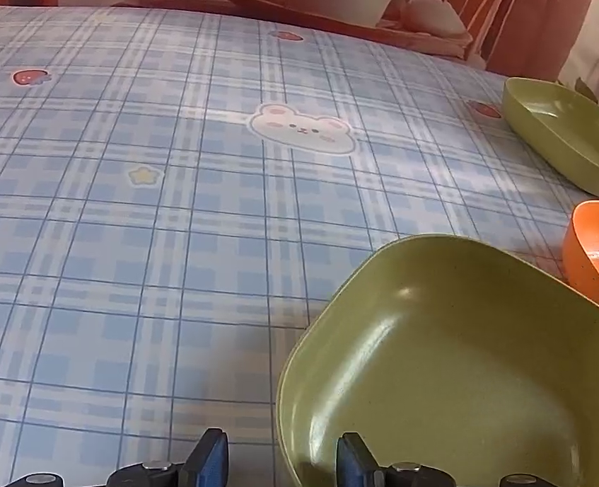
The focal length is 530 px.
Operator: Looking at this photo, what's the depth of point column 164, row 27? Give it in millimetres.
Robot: 429 millimetres
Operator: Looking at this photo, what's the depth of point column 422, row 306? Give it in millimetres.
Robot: 204 millimetres
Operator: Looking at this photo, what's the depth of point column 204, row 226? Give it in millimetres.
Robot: 248 millimetres
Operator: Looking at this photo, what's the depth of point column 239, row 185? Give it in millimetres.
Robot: 277 millimetres
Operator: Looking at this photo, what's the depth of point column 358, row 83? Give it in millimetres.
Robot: 408 millimetres
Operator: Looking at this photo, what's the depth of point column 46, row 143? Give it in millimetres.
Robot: 273 millimetres
